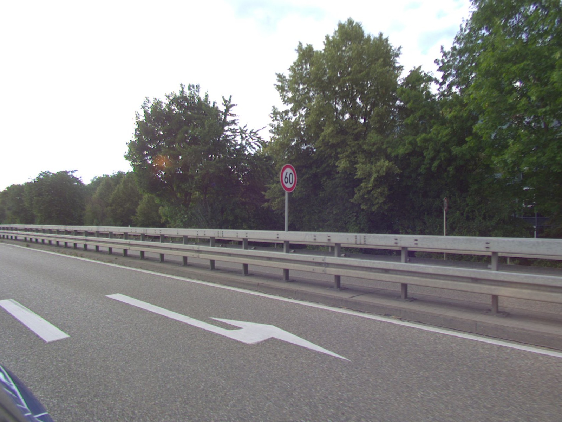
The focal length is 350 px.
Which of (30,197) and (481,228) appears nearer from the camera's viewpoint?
(481,228)

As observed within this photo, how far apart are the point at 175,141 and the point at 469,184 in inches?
885

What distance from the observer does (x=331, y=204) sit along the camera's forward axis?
21.5 m

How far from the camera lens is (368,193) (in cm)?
1825

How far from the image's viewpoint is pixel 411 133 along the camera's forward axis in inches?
689

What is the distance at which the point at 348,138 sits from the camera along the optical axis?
61.2 ft

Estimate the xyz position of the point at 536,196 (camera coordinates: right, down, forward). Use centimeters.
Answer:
(1131, -65, 1519)

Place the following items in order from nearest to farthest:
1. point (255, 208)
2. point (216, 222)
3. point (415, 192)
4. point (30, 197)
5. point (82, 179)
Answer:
point (415, 192)
point (216, 222)
point (255, 208)
point (30, 197)
point (82, 179)

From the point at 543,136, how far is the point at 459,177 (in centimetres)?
449

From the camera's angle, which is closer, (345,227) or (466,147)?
(466,147)

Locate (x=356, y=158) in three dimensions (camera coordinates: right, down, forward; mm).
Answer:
(3983, -2650, 18253)

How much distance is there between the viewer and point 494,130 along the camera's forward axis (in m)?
12.7

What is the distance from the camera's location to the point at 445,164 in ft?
50.4

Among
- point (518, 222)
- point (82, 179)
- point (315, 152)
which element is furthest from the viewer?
point (82, 179)

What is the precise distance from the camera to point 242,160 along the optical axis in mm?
28882

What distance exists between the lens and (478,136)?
15.2 metres

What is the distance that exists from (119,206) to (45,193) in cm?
1213

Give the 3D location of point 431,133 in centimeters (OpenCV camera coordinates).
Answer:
(714, -354, 1635)

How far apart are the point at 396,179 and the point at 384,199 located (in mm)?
1101

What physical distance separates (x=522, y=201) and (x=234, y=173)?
946 inches

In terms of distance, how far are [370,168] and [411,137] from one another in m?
2.31

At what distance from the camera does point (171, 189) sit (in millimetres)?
36371

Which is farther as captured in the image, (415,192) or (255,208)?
(255,208)
